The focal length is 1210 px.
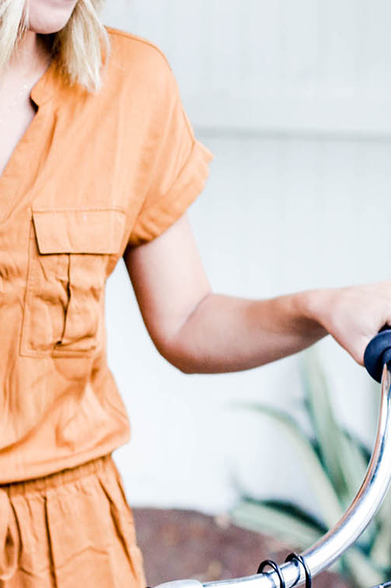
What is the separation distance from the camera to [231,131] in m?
3.40

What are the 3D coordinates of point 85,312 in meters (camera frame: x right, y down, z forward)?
(-0.13, 0.02, 1.47)

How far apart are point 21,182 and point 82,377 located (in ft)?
0.86

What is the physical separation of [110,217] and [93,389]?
24 cm

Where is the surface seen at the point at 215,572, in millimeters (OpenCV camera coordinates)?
(55, 761, 3297)

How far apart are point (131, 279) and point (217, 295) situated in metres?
0.16

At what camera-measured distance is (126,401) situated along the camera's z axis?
350 cm

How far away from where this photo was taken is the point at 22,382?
4.72 ft

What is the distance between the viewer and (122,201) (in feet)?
4.95

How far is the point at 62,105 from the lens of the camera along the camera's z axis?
1475 mm

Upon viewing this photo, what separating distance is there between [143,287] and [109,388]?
0.15m

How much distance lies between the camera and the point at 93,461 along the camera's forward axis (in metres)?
1.53

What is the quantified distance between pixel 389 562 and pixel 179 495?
0.63 meters

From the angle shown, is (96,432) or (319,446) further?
(319,446)

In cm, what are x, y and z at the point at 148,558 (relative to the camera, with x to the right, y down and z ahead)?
(-13, 72, 328)

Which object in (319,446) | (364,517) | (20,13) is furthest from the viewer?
(319,446)

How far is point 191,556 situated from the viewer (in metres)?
3.34

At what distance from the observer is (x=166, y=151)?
157 centimetres

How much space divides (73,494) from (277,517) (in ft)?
6.84

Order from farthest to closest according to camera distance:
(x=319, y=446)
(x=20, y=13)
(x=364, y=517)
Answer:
(x=319, y=446) → (x=20, y=13) → (x=364, y=517)

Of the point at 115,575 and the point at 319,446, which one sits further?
the point at 319,446

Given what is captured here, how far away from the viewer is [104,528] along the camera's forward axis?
1.52m
